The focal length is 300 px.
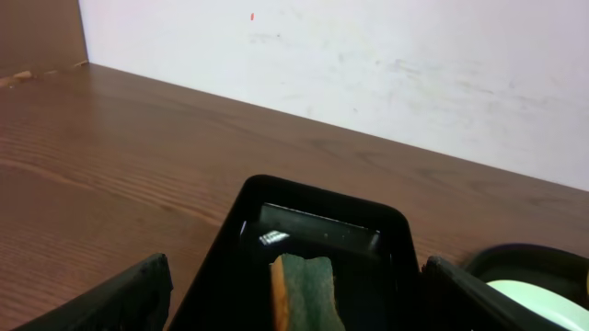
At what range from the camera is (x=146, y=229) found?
0.30 m

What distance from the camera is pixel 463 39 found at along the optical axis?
49.1cm

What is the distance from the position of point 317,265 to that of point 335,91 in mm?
382

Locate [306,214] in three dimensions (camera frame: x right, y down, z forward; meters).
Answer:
(0.011, 0.058, 0.358)

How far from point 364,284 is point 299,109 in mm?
383

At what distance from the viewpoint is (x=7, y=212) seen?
28.4 cm

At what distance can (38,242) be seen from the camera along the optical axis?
265mm

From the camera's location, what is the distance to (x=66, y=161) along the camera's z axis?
361 millimetres

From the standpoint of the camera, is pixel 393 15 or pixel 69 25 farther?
pixel 69 25

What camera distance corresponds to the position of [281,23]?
1.681ft

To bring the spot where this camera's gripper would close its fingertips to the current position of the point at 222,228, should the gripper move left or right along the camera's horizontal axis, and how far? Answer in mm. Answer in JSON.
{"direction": "left", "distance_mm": 66}

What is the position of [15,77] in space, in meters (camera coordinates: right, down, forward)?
(-0.473, -0.148, 0.496)

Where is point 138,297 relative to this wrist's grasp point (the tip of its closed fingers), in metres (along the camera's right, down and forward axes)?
(-0.040, 0.001, -0.018)

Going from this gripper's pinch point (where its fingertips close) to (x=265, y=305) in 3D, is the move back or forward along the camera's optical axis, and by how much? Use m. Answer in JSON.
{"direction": "forward", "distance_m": 0.162}

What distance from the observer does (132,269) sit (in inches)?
3.07

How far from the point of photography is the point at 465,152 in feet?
1.95

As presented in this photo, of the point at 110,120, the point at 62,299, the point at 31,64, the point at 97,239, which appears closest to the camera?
the point at 62,299

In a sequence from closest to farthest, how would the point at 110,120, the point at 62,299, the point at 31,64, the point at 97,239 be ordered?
the point at 62,299 → the point at 97,239 → the point at 110,120 → the point at 31,64

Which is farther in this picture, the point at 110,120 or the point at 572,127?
the point at 572,127

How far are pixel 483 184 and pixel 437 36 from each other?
0.885ft

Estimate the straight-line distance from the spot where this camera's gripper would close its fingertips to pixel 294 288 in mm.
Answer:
164

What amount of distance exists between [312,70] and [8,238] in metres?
0.47

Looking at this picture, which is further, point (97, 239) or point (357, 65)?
point (357, 65)

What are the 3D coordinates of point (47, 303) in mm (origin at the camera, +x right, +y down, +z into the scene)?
(-190, 105, 225)

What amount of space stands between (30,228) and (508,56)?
0.68 meters

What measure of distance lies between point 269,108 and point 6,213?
1.397 ft

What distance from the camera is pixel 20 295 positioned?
22.6 cm
